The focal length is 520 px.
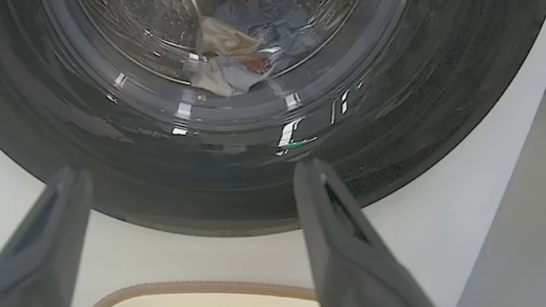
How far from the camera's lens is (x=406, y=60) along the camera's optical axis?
1.395 feet

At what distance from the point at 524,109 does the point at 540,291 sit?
404 mm

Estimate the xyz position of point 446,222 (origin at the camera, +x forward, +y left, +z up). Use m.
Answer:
(0.558, -0.172, -0.067)

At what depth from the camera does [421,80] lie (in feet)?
1.40

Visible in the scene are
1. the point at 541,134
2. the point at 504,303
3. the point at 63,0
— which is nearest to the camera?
the point at 63,0

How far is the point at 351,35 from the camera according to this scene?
0.45 m

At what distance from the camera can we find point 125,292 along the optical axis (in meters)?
0.53

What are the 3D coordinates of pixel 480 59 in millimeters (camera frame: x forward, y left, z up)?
(409, -157, 73)

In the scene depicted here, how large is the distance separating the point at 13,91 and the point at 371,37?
30.0cm

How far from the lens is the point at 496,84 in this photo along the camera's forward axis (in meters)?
0.42

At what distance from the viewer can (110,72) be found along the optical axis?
445mm

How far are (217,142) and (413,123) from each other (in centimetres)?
16.7

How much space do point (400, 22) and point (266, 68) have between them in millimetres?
152

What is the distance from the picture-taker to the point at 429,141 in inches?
17.69

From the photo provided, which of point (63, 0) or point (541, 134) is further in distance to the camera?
point (541, 134)

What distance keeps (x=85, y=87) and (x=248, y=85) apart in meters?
0.17

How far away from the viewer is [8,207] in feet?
1.60

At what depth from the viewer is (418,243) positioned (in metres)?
0.57

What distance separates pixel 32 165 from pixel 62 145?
0.110 feet

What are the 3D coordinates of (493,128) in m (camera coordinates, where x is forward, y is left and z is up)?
(0.492, -0.197, 0.024)

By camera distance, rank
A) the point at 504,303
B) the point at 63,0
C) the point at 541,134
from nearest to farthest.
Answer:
the point at 63,0 < the point at 504,303 < the point at 541,134

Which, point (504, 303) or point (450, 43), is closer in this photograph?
point (450, 43)
